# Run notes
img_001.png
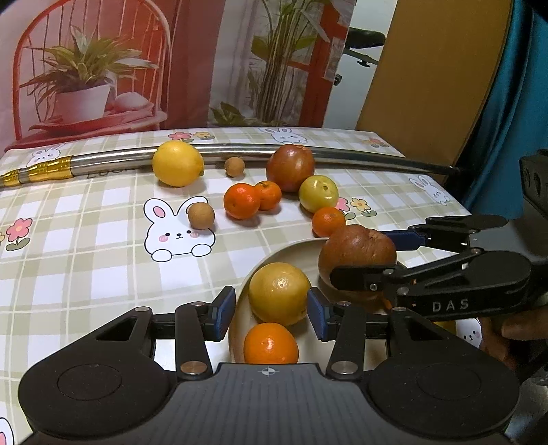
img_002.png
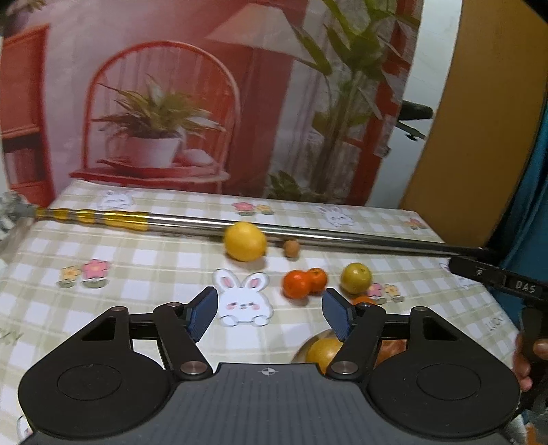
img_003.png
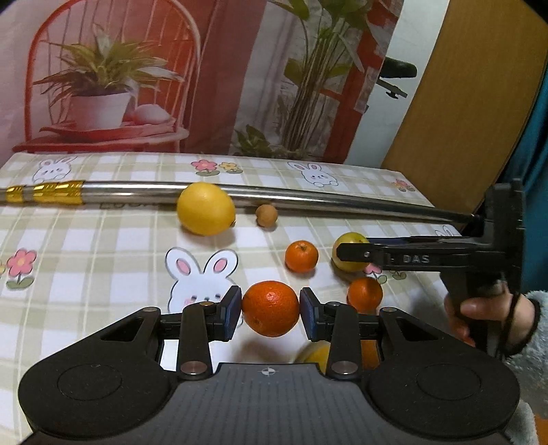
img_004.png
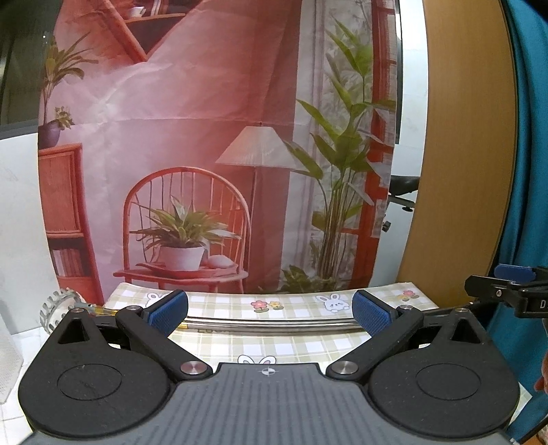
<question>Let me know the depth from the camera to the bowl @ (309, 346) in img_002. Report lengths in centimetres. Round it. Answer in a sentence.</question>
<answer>The photo places the bowl @ (309, 346) in img_002 at a depth of 24 cm.</answer>
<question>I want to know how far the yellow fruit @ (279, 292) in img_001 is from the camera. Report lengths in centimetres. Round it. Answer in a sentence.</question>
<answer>The yellow fruit @ (279, 292) in img_001 is at a depth of 16 cm.</answer>
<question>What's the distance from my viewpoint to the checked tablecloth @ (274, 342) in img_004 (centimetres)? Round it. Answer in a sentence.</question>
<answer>The scene depth at the checked tablecloth @ (274, 342) in img_004 is 49 cm.</answer>
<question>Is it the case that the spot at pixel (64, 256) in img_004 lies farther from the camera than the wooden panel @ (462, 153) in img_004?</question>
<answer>yep</answer>
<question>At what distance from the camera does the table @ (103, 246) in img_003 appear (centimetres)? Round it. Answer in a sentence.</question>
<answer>Relative to the camera, the table @ (103, 246) in img_003 sits at a depth of 22 cm.</answer>
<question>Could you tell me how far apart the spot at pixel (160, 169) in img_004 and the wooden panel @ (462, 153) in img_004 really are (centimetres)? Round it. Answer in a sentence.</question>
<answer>The real-world distance between the spot at pixel (160, 169) in img_004 and the wooden panel @ (462, 153) in img_004 is approximately 89 cm.</answer>
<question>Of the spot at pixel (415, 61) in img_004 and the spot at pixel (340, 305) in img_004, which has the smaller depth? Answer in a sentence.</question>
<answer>When the spot at pixel (415, 61) in img_004 and the spot at pixel (340, 305) in img_004 are compared by distance to the camera, the closer is the spot at pixel (340, 305) in img_004.</answer>
